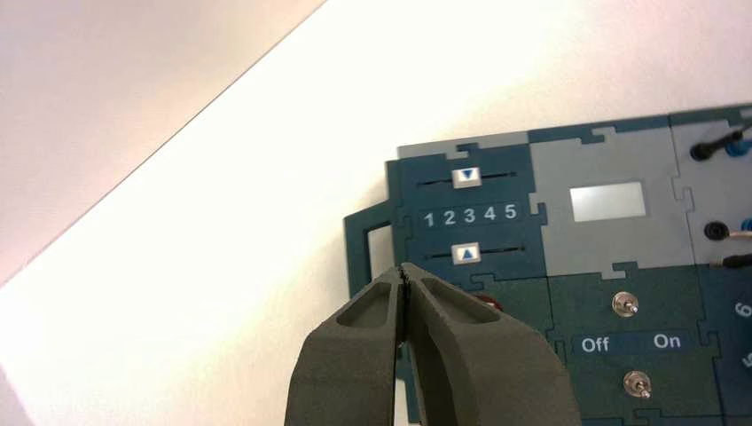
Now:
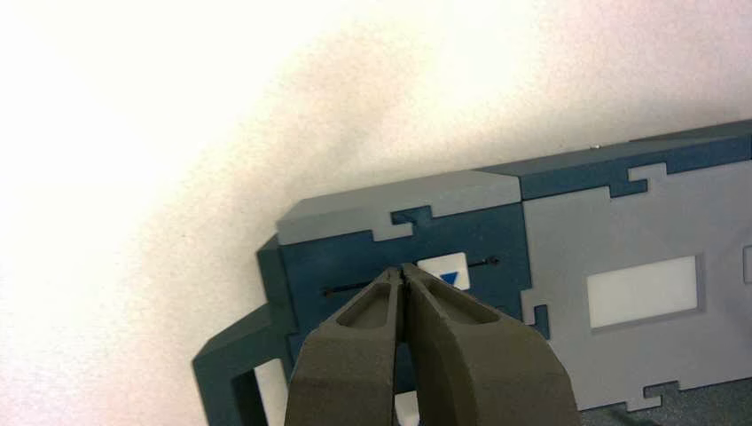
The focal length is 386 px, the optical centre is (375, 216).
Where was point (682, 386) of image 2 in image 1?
[639, 266]
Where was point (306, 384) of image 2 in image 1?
on the gripper
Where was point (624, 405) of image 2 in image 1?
[599, 274]
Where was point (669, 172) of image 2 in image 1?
[616, 131]
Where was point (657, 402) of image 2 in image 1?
[623, 275]
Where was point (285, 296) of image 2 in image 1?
[398, 185]
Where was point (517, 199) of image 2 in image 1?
[526, 142]
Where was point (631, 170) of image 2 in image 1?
[594, 130]
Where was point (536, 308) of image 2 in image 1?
[538, 204]
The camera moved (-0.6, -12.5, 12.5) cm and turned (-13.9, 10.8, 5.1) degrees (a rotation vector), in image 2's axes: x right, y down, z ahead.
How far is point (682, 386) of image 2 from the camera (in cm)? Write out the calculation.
Match in image 1: (639, 266)
Lens distortion: small
Corrected for the turn = (639, 266) rotated by (13.9, -10.8, -5.1) degrees = (543, 153)
Parallax in y = 153 − 386 = -233 px
Pixels from centre = 153 − 216 = -63 px
Depth = (focal length × move down − pixels from centre × move ahead) ÷ parallax = (386 × (-12.5) − (-63) × 12.5) ÷ (-233) = (-4825 − (-787.5)) ÷ (-233) = -4037.5 ÷ (-233) = 17.3 cm
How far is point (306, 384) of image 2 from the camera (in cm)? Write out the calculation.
Match in image 1: it moves with the camera, so can't triangulate
Depth ≈ 7.0 cm
